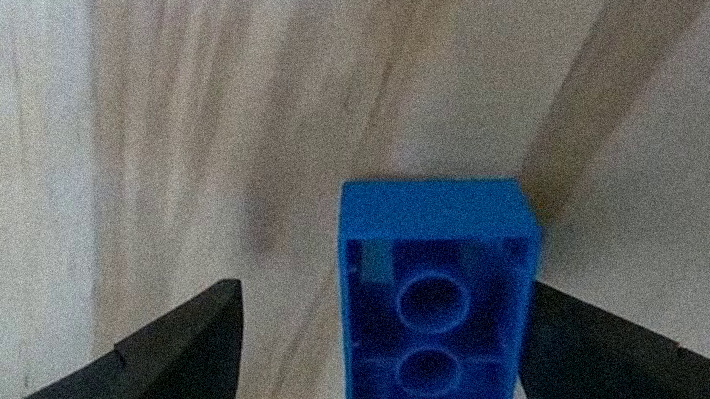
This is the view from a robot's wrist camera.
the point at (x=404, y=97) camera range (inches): 4.4
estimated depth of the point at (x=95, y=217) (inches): 4.9
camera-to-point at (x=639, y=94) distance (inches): 4.4
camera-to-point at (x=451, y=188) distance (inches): 4.5
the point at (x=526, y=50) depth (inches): 4.2
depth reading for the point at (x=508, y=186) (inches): 4.5
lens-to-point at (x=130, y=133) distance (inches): 4.5
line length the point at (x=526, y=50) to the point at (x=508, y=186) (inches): 1.0
